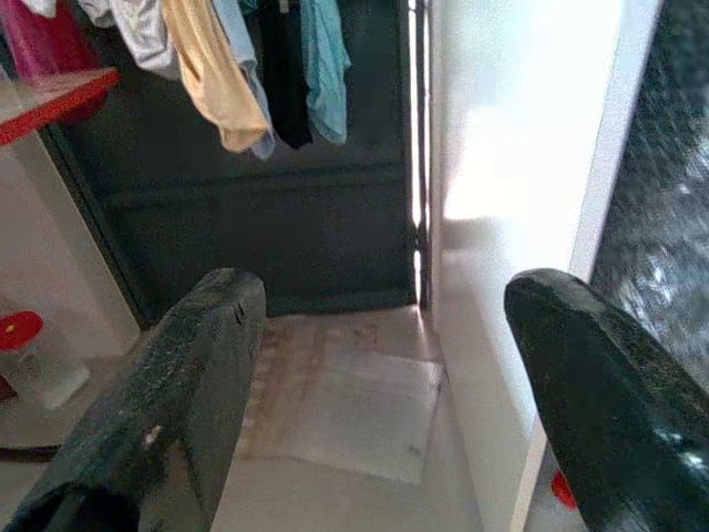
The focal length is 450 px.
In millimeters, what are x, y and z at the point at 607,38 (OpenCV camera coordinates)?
(149, -135, 265)

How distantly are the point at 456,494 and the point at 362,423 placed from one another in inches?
9.08

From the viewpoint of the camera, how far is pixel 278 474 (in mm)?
883

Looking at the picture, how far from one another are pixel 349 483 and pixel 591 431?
2.855ft

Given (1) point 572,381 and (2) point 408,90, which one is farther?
(2) point 408,90

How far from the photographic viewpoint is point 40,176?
2.992ft

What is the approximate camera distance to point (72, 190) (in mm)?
986

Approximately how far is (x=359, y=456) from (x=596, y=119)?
774 millimetres

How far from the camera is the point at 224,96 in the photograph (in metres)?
0.612

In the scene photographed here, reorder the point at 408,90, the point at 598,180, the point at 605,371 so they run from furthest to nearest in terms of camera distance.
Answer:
1. the point at 408,90
2. the point at 598,180
3. the point at 605,371

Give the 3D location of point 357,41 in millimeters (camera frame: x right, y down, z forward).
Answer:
(0, -428, 854)

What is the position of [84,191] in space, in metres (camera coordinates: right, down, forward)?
(-0.604, -0.167, 0.994)

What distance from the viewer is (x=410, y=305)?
1.215 meters

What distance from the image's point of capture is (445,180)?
2.629 feet

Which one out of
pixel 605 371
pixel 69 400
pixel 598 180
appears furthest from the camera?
pixel 69 400

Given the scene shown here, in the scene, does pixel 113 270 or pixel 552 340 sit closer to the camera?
pixel 552 340

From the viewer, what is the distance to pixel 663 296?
0.334 meters

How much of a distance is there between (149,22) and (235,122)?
0.177 metres

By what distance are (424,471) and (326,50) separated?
0.784 metres

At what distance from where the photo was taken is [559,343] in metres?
0.080

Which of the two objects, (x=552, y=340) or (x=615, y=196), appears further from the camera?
(x=615, y=196)

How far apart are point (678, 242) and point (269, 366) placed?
0.952 meters

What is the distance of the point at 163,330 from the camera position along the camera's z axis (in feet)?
0.234
